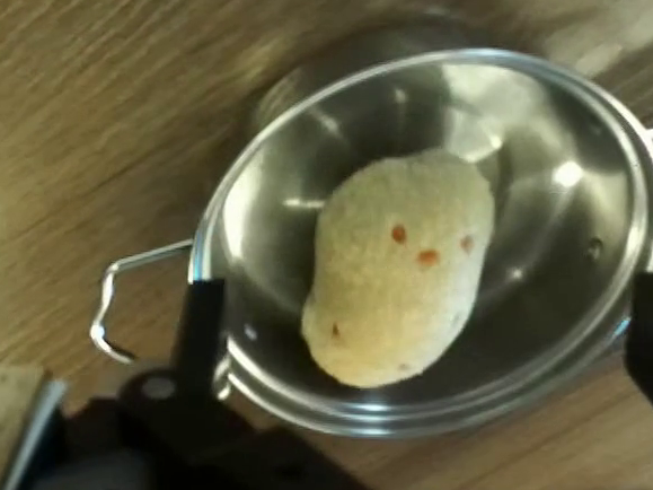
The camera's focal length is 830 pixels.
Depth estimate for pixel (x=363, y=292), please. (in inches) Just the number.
6.5

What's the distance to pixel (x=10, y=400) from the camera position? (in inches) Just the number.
4.3

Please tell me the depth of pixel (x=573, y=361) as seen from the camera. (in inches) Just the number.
7.6

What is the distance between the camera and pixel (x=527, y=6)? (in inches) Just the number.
6.8

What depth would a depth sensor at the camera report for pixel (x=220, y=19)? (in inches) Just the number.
6.5

